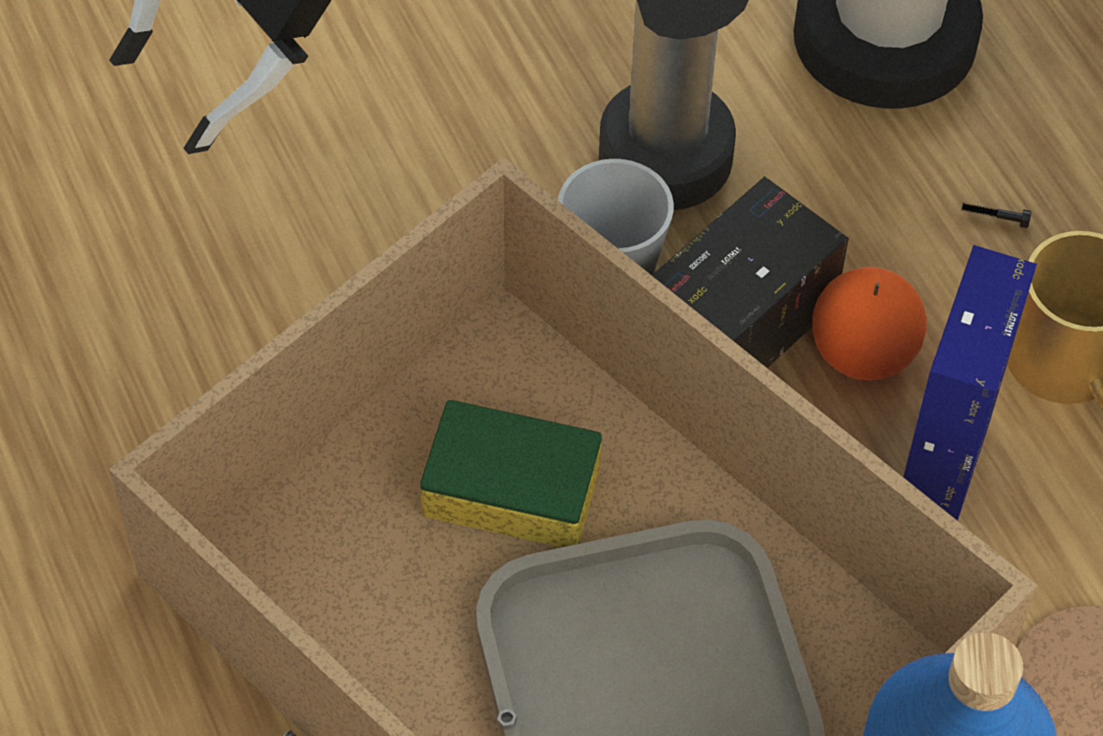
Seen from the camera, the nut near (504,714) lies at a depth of 4.6 ft.
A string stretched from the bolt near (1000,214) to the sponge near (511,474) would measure 1.2 ft.
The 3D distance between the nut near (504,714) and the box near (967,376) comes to 1.0 ft.
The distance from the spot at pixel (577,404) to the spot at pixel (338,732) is 0.9 ft.
